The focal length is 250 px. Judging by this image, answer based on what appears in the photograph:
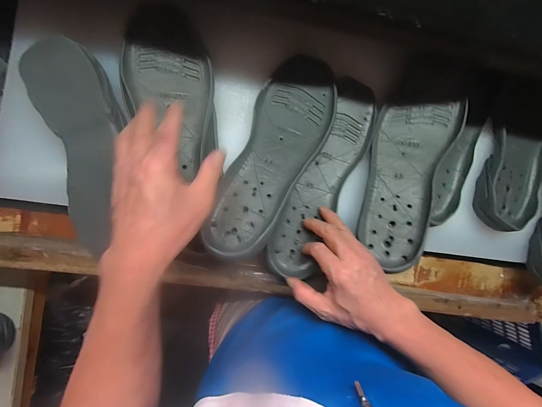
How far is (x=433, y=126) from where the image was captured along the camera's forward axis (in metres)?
0.368

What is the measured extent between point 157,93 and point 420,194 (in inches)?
15.15

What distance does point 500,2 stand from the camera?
1.361ft

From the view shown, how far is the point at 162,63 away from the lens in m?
0.336

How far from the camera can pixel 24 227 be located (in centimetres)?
36.5

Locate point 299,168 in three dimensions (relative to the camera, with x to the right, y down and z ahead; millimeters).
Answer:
(38, -47, 334)

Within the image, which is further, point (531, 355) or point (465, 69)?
point (531, 355)

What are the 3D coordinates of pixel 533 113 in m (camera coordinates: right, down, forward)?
(0.426, -0.146, 0.406)

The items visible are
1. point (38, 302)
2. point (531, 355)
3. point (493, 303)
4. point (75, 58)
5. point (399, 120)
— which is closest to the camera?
point (75, 58)

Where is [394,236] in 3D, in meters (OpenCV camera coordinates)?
(0.177, 0.047, 0.357)

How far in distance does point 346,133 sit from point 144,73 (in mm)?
296

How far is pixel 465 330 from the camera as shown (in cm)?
126.6

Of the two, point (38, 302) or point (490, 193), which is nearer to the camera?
point (490, 193)

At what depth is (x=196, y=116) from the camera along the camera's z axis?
0.333 m

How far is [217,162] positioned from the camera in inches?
10.01

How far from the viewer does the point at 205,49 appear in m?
0.347

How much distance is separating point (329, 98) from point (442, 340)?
1.129 ft

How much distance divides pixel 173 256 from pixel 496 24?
0.612m

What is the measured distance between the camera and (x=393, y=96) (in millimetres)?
400

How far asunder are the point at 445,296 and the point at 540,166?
0.264 metres

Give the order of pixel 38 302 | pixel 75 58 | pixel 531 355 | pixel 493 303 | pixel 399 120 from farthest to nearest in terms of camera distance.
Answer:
1. pixel 531 355
2. pixel 38 302
3. pixel 493 303
4. pixel 399 120
5. pixel 75 58

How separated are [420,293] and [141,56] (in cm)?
55.1
